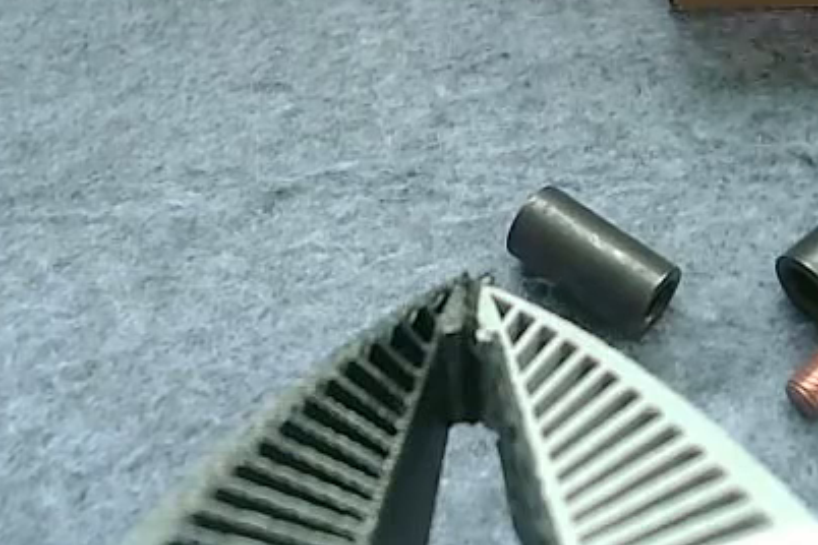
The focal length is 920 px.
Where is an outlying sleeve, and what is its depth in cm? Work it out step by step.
Location: (593, 259)
Endpoints: (566, 299), (614, 226)
Span in pixels = sqrt((614 - 566)^2 + (299 - 226)^2) = 87 px
Real span: about 1.9 cm
Distance = focal length * real span / span in pixels = 920 * 1.9 / 87 = 20.1 cm
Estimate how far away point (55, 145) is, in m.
0.238
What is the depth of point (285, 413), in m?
0.096
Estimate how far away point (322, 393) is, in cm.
10.1
